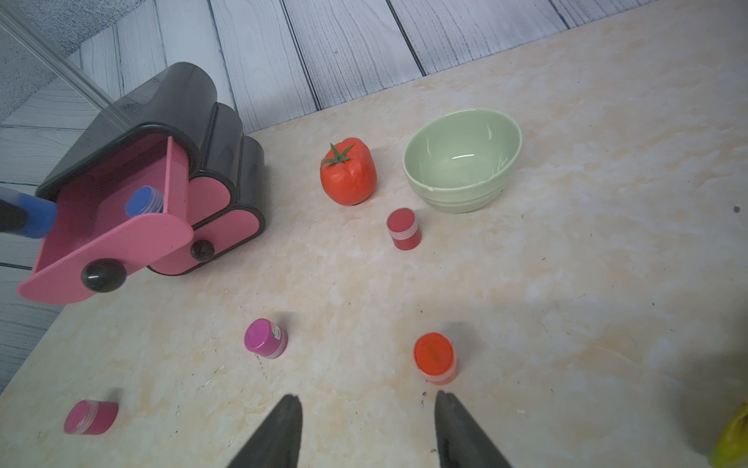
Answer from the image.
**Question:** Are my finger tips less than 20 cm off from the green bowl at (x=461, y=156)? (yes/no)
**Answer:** no

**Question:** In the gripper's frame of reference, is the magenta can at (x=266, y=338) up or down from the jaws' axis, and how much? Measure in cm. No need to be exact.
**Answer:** 11 cm down

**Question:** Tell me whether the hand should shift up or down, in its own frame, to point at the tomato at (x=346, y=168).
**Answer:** up

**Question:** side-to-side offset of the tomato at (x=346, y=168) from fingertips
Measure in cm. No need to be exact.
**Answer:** 3 cm to the left

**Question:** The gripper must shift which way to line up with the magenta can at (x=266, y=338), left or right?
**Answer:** left

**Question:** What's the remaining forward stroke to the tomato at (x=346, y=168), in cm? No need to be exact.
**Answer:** 26 cm

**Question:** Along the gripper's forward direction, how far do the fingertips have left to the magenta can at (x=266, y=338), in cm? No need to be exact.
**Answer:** 13 cm

